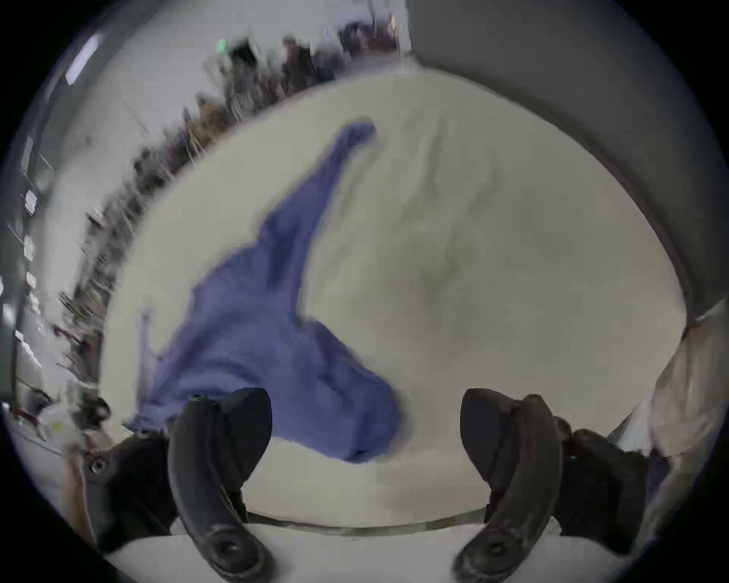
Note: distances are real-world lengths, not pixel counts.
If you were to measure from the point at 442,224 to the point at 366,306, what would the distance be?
0.147 metres

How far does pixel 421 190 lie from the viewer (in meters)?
0.300

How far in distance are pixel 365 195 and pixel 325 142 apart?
281 mm

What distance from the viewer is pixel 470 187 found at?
27.9 centimetres

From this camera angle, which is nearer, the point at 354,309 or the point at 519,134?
the point at 354,309

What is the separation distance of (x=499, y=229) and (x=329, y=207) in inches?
10.22

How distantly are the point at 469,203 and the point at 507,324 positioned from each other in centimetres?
17.5

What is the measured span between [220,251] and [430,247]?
0.418m

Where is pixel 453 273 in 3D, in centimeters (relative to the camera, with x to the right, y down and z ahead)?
(10.3, -2.1, 23.5)

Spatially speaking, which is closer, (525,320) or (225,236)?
(525,320)

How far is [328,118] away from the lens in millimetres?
552

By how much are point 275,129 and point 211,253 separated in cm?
65.1

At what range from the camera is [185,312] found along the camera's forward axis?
35.9 centimetres

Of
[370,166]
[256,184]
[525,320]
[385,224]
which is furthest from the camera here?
[256,184]

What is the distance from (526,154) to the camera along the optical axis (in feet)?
0.927

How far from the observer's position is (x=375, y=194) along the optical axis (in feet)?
1.052

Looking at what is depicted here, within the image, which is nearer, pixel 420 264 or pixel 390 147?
pixel 420 264

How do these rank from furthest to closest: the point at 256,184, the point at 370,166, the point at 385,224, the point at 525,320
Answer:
the point at 256,184, the point at 370,166, the point at 385,224, the point at 525,320

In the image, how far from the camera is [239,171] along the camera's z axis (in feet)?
1.879

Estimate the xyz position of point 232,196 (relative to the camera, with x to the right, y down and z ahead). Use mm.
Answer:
(-370, -266, 494)

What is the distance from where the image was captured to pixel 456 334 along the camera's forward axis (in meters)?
0.211

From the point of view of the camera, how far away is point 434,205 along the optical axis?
0.923 feet

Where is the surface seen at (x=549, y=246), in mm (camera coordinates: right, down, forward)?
(241, -60, 209)
